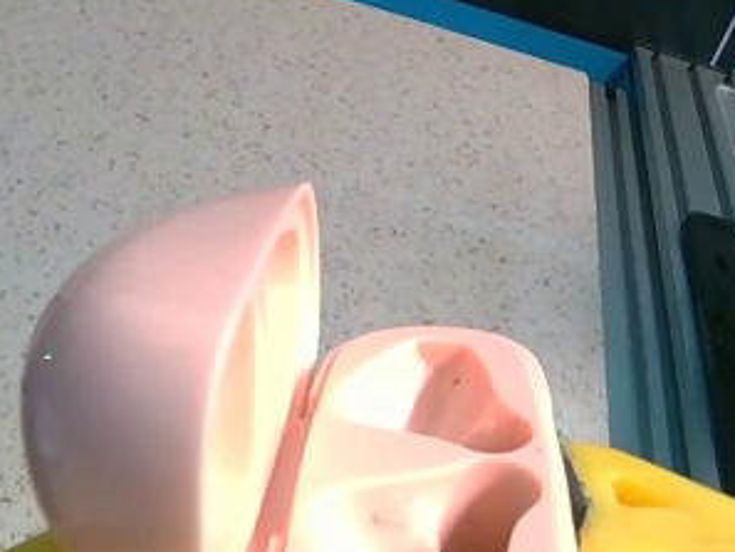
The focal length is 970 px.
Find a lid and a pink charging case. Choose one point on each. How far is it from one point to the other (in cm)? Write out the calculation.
Lid: pixel (174, 347), depth ~ 5.9 cm
Pink charging case: pixel (367, 496), depth ~ 6.6 cm
Difference in the image plane ~ 1.6 cm
Depth difference = 6.6 - 5.9 = 0.7 cm
Distance = sqrt(difference in the image plane**2 + depth difference**2) = sqrt(1.6**2 + 0.7**2) = 1.7 cm
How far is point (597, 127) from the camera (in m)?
0.65
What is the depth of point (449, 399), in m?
0.08
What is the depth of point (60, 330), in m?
0.06
